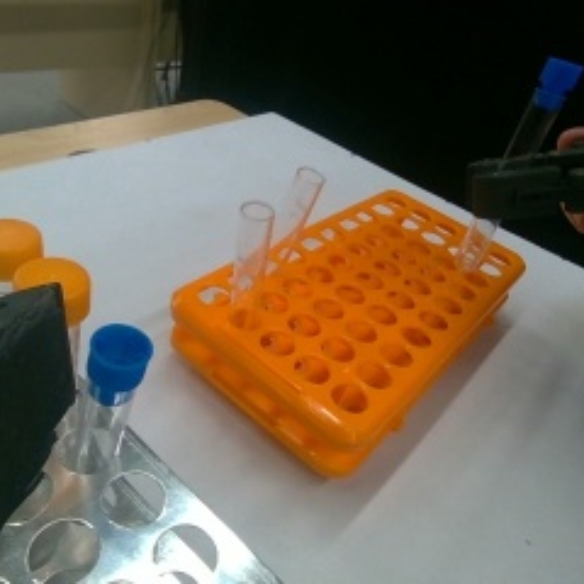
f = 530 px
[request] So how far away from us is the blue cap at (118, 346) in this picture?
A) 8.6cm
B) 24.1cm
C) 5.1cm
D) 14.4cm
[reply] D
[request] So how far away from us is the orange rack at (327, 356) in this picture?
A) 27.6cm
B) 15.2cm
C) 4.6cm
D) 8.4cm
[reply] A
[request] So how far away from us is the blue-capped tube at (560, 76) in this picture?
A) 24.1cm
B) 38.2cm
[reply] A
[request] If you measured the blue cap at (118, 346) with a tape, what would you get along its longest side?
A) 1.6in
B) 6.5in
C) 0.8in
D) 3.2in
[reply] C
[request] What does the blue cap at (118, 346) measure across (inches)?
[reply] 0.6in
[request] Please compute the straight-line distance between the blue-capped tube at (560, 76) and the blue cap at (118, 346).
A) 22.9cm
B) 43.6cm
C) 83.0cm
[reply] A
